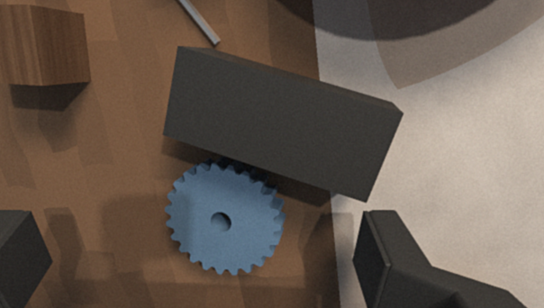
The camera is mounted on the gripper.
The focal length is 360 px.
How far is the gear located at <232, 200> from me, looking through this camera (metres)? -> roughly 0.138 metres
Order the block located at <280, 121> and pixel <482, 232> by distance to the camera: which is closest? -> the block located at <280, 121>
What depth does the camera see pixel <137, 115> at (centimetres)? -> roughly 15.0 centimetres
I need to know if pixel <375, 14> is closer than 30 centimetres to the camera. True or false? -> true
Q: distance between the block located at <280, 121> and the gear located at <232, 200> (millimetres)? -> roughly 44 millimetres
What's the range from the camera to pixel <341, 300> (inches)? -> roughly 6.0 inches
